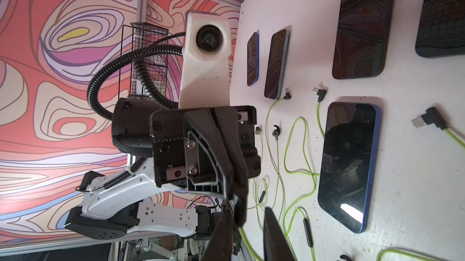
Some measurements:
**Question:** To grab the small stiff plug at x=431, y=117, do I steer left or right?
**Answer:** right

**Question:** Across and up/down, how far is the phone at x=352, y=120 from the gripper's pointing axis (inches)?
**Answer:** right 5.4 inches and down 1.1 inches

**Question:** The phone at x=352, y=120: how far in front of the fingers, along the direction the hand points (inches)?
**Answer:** 6.0 inches

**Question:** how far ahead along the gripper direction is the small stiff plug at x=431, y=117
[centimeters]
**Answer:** 9.0 centimeters

